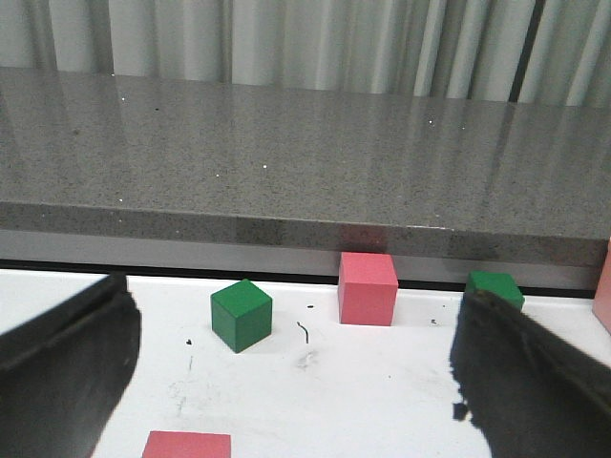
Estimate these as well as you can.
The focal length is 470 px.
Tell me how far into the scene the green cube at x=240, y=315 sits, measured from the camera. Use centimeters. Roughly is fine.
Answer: ~48 centimeters
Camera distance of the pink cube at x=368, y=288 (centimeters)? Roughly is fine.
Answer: ~52 centimeters
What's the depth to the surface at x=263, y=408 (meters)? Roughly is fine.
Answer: ~0.44 meters
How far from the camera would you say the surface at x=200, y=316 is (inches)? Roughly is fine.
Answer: ~21 inches
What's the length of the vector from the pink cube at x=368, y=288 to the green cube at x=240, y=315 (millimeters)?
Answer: ~146 millimeters
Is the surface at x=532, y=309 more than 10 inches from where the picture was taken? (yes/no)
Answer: yes
